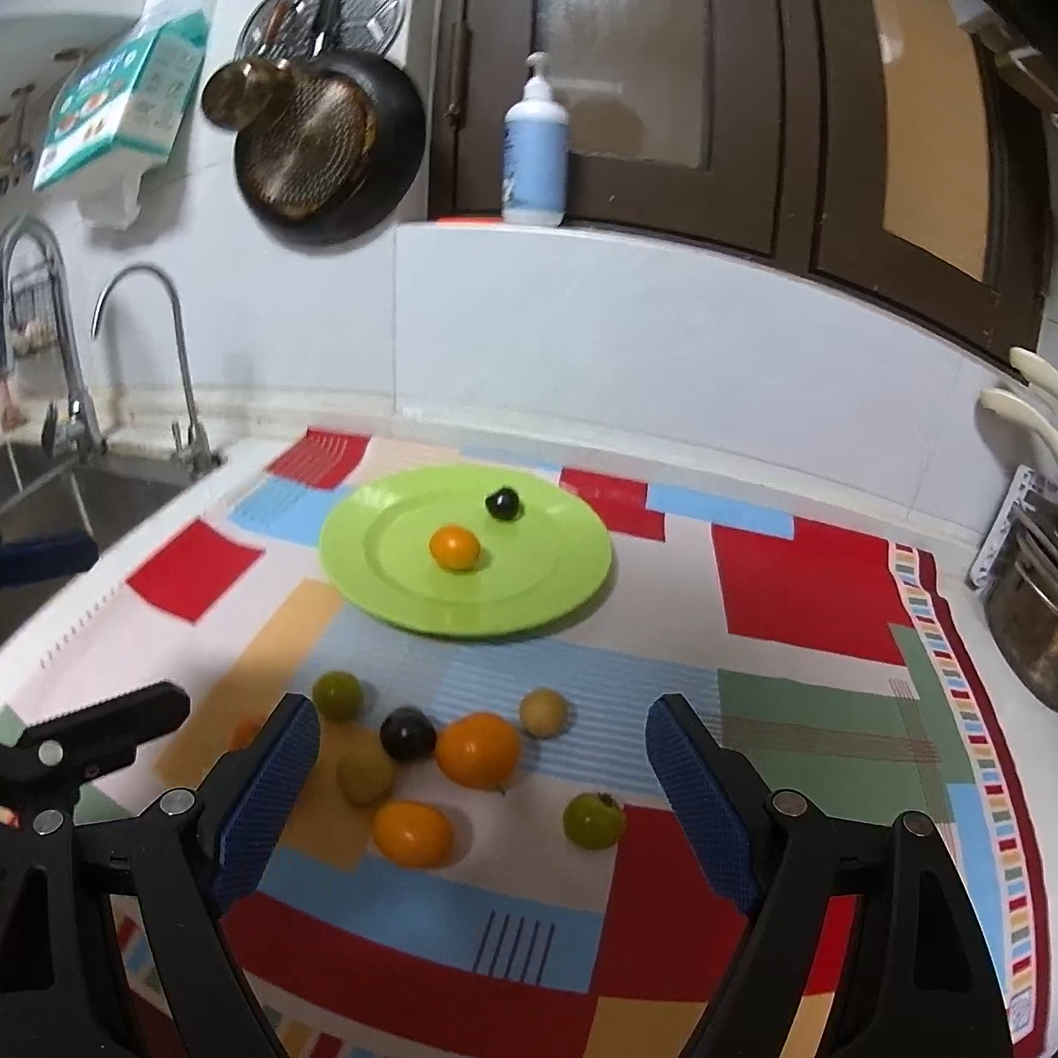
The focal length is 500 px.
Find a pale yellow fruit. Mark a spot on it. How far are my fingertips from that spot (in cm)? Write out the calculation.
Where the fingertips would meet: pixel (487, 698), depth ≈ 12.9 cm
Pale yellow fruit: pixel (543, 710), depth ≈ 24.5 cm
Ahead = object depth − fingertip depth = 24.5 − 12.9 = 11.6 cm
Right of the fingertips ≈ 2.9 cm
Down from the fingertips ≈ 4.0 cm
Total distance = √(ahead² + right² + down²) = √(11.6² + 2.9² + 4.0²) = 12.6 cm
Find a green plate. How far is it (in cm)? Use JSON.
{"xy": [395, 603], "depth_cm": 31.5}
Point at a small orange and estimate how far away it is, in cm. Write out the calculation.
Location: (456, 548)
Edge pixels: (430, 536), (478, 560)
Apparent size = √((478 − 430)² + (560 − 536)²) = 54 px
Real size ≈ 3.8 cm
Distance = focal length × real size ÷ apparent size = 500 × 3.8 ÷ 54 = 35.2 cm
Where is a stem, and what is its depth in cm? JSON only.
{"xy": [605, 799], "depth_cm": 20.2}
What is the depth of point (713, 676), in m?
0.292
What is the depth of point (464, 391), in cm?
48.8
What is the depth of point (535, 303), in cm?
41.9
